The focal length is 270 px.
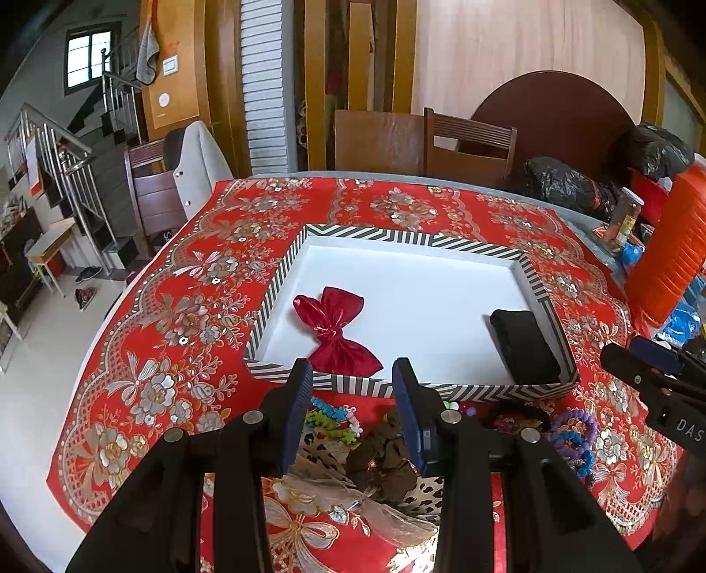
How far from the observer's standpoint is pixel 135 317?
28.6 centimetres

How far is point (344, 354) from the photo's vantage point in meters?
0.244

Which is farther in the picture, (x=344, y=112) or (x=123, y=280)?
(x=123, y=280)

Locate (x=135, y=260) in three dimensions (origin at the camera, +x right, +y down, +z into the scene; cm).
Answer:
(-175.3, -28.5, 165.3)

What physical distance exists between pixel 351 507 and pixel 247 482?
0.517ft

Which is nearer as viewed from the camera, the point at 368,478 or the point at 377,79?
the point at 368,478

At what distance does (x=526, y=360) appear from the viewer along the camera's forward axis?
0.754 ft

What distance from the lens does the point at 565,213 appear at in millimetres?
595

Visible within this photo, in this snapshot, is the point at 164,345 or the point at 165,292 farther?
the point at 165,292

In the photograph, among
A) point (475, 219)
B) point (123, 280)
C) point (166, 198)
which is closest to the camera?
point (475, 219)

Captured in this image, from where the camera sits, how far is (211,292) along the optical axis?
32.4 cm

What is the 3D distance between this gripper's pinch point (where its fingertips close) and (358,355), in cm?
11.6

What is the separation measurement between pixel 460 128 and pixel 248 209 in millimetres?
817

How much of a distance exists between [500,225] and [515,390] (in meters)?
0.388

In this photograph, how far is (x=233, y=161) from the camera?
1029mm

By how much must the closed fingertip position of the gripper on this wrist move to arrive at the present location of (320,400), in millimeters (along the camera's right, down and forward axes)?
(-28, 54, 88)

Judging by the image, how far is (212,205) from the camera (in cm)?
51.8

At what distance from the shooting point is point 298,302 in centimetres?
25.3

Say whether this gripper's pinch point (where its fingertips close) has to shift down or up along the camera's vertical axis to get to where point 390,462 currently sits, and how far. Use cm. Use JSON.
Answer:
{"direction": "down", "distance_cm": 8.9}

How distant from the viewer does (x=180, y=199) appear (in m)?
0.836

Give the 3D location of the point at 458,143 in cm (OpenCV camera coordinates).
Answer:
(48.1, -70.1, 104.0)

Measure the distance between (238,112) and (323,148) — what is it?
0.422 meters

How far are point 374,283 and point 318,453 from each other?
21.4cm

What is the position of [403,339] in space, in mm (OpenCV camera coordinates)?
(52, 45, 277)

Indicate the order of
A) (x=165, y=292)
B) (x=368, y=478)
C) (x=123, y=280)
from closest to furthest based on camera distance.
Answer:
(x=368, y=478) < (x=165, y=292) < (x=123, y=280)

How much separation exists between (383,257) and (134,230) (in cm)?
232.6

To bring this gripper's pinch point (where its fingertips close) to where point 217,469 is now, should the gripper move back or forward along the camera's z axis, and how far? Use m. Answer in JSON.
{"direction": "back", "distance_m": 0.076}
